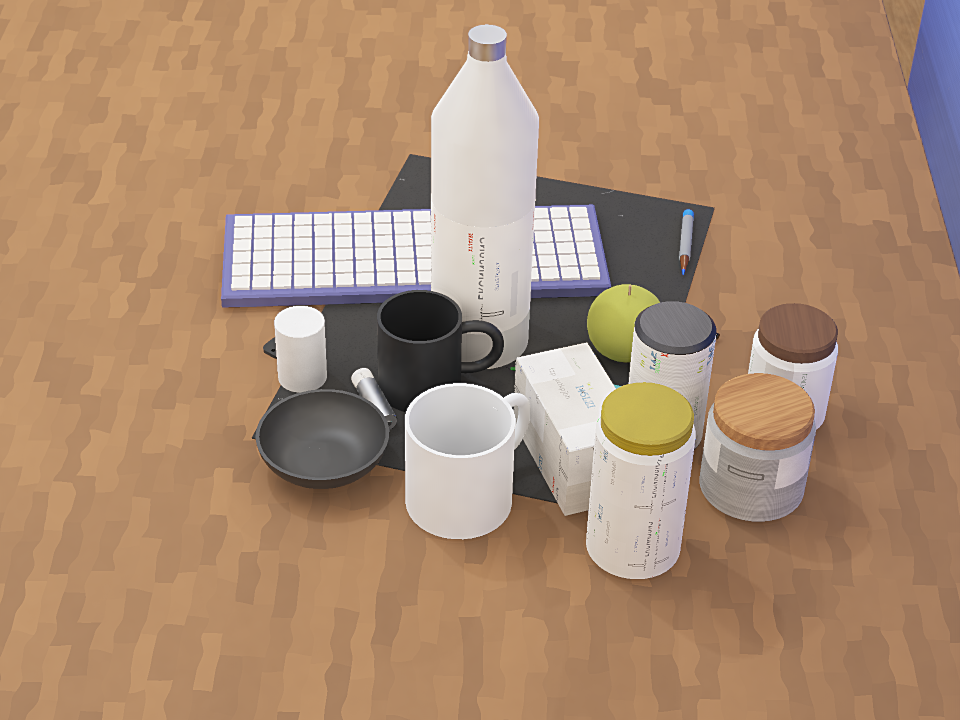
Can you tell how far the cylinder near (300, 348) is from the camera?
1.52 m.
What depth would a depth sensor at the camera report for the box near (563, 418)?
1.42 m.
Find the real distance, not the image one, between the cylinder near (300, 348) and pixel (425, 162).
0.37 m.
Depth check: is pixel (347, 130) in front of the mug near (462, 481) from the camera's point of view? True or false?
False.
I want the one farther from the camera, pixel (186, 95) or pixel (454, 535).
Pixel (186, 95).
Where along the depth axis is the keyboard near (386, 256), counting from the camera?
1.67 m.
